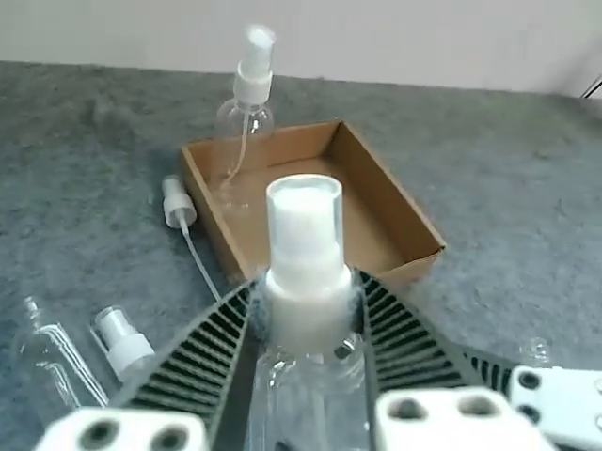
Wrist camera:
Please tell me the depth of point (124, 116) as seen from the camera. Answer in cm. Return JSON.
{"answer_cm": 35.9}

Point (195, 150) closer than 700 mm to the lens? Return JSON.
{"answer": true}

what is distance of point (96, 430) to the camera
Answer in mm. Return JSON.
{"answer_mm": 76}

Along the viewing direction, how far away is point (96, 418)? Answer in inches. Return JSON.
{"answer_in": 3.0}

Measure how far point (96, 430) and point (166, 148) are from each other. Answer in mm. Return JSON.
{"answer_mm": 298}

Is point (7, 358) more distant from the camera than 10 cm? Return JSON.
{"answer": true}

